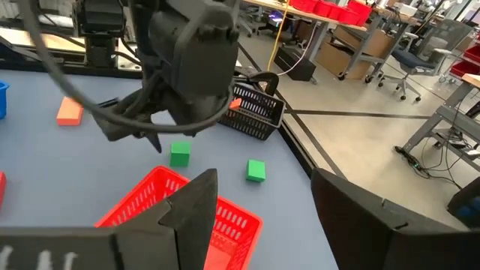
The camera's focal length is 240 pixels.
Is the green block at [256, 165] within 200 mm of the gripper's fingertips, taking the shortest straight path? no
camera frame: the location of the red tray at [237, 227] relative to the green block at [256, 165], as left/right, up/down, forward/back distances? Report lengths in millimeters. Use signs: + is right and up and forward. [-30, -67, -103]
